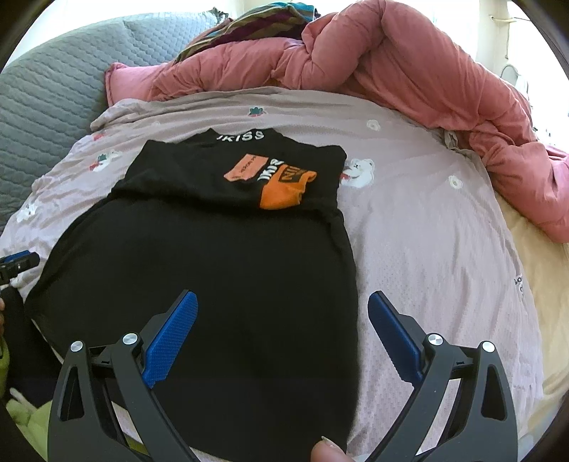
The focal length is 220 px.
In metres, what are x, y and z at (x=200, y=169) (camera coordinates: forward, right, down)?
(0.308, -0.125, -0.098)

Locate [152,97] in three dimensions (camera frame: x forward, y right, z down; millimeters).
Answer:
(561, -461, -483)

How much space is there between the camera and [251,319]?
0.168 meters

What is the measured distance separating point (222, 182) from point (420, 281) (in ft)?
0.901

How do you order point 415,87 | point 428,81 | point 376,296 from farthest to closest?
point 415,87
point 428,81
point 376,296

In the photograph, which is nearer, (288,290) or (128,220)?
(288,290)

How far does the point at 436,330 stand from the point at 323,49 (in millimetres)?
629

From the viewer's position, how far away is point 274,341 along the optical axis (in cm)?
15.5

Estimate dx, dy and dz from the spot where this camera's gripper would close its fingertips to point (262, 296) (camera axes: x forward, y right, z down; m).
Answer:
(0.053, -0.018, 0.018)

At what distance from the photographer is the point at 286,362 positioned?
144mm

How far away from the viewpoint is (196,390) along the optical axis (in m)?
0.126

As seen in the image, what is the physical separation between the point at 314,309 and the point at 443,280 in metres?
0.153

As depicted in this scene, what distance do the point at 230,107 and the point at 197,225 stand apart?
416mm

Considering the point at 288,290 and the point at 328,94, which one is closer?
the point at 288,290

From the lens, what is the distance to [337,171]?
31.0 cm

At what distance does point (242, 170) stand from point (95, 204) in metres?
0.262

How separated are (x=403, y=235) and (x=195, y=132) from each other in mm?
456

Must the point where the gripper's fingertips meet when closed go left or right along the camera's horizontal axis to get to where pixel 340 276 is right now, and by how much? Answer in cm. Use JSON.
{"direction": "right", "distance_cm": 5.2}

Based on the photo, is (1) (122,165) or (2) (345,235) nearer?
(2) (345,235)

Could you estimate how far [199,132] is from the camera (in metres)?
0.429

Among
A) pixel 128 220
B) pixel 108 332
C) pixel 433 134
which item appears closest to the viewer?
pixel 108 332

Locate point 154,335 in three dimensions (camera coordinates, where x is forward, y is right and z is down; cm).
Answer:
(7.1, -5.2, 4.1)

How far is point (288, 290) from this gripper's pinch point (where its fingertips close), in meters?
0.059

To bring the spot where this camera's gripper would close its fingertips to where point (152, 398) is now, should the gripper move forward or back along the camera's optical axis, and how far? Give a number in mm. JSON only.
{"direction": "back", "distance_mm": 89}

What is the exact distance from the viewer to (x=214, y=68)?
49.5cm

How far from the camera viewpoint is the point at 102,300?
0.546ft

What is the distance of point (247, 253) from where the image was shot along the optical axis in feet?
0.709
